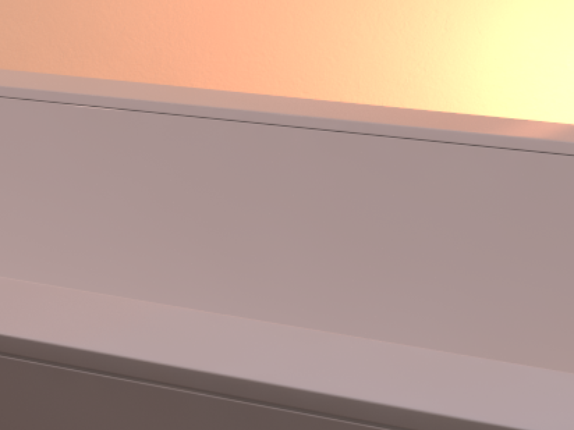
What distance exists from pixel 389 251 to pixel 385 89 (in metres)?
1.57

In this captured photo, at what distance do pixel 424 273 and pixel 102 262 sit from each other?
0.41 meters

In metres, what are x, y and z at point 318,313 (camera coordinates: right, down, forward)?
(0.04, 0.12, 1.54)

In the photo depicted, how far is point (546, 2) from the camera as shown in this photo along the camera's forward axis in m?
2.85

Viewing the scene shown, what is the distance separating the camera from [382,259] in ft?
4.93

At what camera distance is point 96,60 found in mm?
3192

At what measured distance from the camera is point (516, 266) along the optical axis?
146 centimetres

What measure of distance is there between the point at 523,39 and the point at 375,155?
60.4 inches

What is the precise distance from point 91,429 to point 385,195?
0.70 m

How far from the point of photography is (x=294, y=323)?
5.09ft

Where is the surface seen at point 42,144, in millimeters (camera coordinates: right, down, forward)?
(-315, -91, 1568)

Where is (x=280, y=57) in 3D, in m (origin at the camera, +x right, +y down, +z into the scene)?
(-0.02, -0.39, 3.06)

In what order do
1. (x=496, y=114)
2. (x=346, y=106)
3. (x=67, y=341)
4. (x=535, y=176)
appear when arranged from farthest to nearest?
(x=496, y=114)
(x=346, y=106)
(x=535, y=176)
(x=67, y=341)

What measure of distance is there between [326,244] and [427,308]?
139 mm

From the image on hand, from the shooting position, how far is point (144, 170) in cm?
154

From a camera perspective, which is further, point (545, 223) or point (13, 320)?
point (545, 223)

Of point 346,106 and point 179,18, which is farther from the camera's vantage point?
point 179,18

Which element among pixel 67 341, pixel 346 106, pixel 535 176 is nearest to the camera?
pixel 67 341

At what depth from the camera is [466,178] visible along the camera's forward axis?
56.9 inches

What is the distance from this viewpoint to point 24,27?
127 inches

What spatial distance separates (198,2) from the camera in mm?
3067

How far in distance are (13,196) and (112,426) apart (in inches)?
32.3
